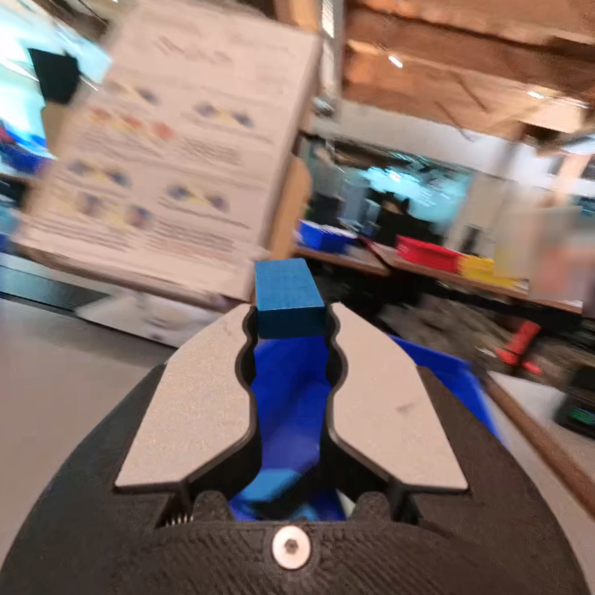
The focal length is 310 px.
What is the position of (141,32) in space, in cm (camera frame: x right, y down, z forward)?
(-22.5, -37.3, 49.0)

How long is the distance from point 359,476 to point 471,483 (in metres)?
0.02

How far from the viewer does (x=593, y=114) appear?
207.81 inches

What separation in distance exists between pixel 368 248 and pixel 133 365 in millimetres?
2210

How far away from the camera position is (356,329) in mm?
109

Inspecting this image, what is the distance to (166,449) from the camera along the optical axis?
0.214 ft

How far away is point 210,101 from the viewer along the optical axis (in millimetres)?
462

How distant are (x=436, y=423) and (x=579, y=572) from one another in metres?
0.03

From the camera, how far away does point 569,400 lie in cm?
46.2

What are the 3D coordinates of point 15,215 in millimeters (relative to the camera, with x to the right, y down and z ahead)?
(-3341, -928, 3771)

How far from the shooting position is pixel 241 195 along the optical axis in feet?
1.41

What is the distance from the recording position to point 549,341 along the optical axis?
13.995 ft

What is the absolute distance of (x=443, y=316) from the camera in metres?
4.06

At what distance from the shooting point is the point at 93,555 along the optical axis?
0.05 meters

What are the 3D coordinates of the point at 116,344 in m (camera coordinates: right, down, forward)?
(-0.247, 0.068, 0.418)

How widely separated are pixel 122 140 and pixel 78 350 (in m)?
0.28
